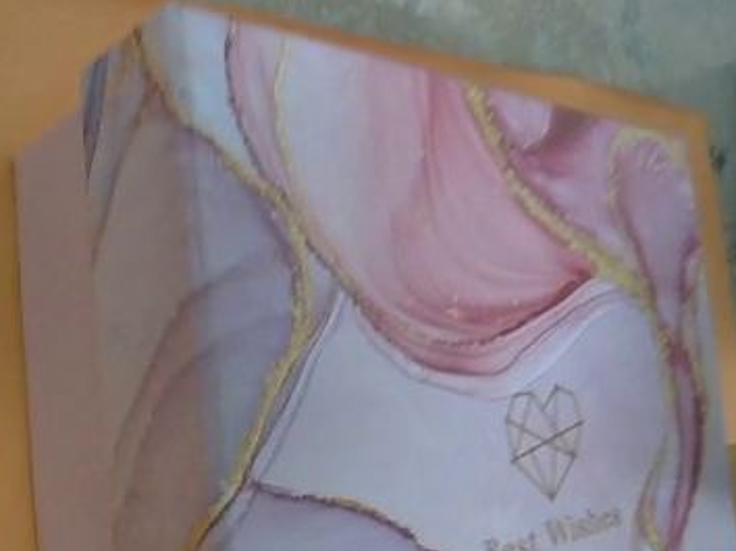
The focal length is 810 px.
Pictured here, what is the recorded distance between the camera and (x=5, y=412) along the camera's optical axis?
152 mm

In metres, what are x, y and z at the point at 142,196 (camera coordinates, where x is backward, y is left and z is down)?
(-0.120, 0.034, -0.012)

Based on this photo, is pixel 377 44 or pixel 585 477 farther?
pixel 377 44

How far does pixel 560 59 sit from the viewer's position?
0.314 meters

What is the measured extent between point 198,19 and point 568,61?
23.0 centimetres

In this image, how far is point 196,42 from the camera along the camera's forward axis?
11.5 cm

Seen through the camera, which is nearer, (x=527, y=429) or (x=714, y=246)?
(x=527, y=429)

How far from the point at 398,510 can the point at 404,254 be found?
41 millimetres

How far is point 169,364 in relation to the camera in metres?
0.115

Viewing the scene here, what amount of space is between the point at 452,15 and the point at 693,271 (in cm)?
11.9

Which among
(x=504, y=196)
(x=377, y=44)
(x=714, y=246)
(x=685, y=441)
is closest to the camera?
(x=504, y=196)

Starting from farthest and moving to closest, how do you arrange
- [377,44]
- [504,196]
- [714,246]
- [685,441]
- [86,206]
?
[714,246] → [377,44] → [685,441] → [504,196] → [86,206]

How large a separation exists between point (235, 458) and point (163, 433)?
0.014 metres

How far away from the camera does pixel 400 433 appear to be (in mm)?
128

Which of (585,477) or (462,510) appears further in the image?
(585,477)

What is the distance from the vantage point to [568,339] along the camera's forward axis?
16.5 centimetres

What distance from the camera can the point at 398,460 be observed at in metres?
0.127

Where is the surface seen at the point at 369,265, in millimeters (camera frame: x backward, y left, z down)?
(-129, 0, -1)

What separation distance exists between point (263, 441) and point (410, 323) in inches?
1.35

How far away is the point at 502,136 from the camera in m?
0.158

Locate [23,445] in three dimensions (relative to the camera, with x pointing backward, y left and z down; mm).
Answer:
(-154, 67, 33)

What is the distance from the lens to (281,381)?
0.115 m

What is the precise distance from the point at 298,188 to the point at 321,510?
1.86 inches
